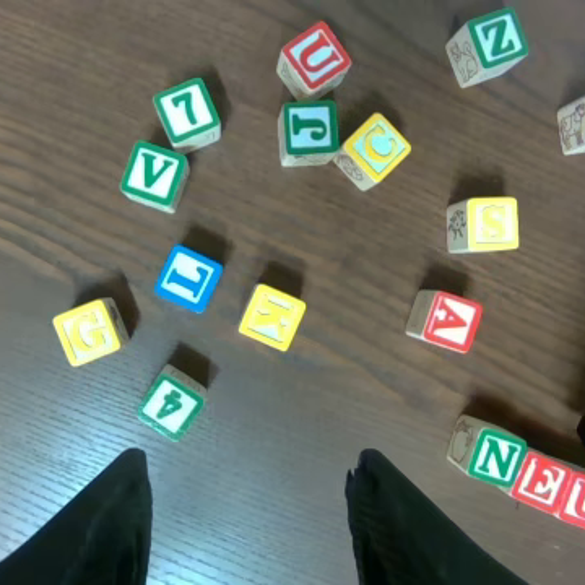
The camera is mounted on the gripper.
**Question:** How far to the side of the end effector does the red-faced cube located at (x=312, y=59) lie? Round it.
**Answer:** Right 4 cm

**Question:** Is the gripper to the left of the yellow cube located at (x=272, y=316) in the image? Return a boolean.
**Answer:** True

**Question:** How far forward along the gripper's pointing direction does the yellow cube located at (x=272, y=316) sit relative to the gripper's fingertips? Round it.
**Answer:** 19 cm

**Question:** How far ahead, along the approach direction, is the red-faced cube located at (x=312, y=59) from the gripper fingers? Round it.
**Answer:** 25 cm

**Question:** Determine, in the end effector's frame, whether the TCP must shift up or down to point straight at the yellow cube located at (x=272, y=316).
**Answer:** Down

